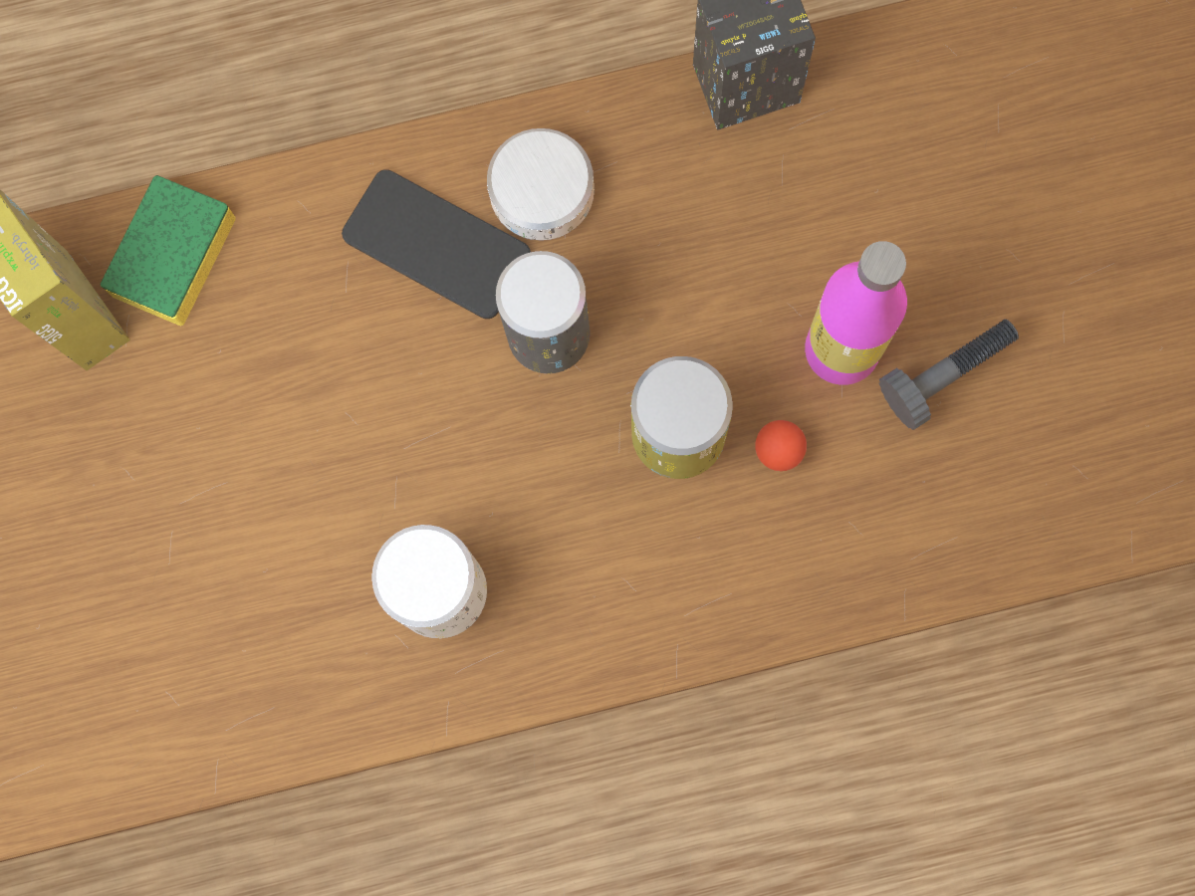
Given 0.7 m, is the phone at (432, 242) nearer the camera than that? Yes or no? No
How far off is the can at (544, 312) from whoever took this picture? 1.25 m
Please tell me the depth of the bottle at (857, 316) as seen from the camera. 1.20 m
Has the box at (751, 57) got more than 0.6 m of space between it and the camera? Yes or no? Yes
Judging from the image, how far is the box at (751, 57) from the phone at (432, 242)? 0.30 m
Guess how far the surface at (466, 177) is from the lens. 1.40 m
